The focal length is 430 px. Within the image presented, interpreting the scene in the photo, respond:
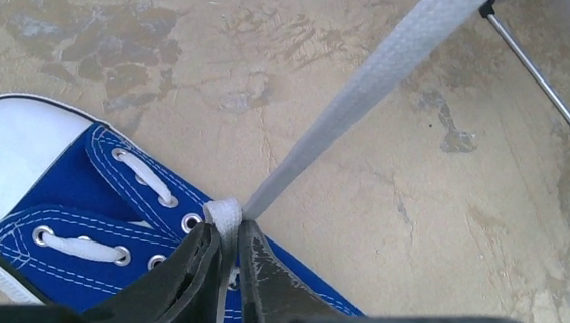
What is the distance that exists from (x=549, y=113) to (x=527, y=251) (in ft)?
0.451

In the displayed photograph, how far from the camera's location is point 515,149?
35.8 centimetres

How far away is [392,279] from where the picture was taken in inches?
10.83

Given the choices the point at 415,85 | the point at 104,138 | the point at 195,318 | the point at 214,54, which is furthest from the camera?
the point at 415,85

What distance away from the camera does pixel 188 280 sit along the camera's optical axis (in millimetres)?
92

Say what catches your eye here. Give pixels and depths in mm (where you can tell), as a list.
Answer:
- sneaker (69, 179): 188 mm
- white lace (413, 45)

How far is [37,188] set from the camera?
183 mm

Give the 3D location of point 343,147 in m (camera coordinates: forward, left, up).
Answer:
(0.301, -0.040, 0.010)

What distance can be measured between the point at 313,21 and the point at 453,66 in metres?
0.127

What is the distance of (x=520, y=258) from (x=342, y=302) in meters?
0.173

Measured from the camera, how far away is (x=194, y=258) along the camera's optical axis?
0.345ft

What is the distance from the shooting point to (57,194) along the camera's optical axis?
18.5 centimetres

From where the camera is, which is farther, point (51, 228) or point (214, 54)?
point (214, 54)

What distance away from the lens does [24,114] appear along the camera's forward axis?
19.3 cm

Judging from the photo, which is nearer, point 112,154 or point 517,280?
point 112,154

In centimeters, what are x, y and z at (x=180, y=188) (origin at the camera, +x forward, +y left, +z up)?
(20.0, 4.9, -1.3)

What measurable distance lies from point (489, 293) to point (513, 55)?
22.4 centimetres

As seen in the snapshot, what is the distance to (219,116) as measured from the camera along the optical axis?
0.276m
